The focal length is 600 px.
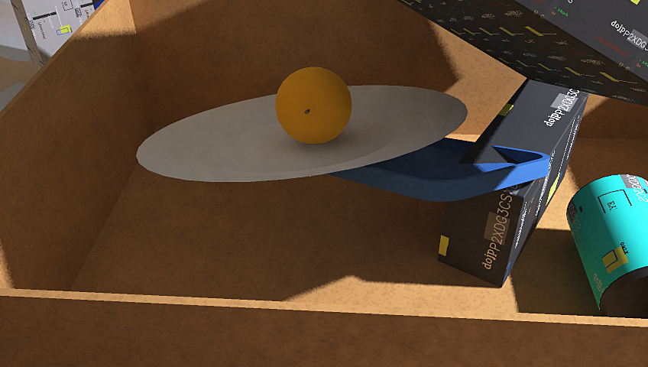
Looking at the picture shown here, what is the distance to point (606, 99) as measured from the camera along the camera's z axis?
2.064 ft

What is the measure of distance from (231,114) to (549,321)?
0.39 metres

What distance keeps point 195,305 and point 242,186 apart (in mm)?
338

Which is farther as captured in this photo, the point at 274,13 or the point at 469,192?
the point at 274,13

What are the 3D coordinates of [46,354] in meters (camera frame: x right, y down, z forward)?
(-0.141, 0.087, 0.303)

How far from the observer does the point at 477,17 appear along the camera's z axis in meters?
0.40

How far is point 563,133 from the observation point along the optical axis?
0.49m

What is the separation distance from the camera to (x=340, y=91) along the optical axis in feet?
1.48

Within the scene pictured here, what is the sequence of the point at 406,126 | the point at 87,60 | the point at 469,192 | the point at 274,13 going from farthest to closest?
the point at 274,13
the point at 87,60
the point at 406,126
the point at 469,192

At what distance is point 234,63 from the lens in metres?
0.64

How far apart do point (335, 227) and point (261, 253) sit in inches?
2.90

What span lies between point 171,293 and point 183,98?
25.6cm

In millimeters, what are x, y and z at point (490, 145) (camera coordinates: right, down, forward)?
(135, -31, 483)

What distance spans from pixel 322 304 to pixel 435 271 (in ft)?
0.85

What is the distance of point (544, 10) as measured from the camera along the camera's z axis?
11.46 inches

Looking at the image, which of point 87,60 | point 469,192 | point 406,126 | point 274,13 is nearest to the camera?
point 469,192

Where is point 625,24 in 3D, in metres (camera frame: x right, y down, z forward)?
(0.148, -0.078, 0.293)

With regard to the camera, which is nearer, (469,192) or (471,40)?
(469,192)

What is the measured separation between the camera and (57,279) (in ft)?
1.57

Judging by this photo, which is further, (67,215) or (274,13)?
(274,13)

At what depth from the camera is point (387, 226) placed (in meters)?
0.55

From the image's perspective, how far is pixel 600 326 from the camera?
0.26 m

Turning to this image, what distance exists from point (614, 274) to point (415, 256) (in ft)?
0.52
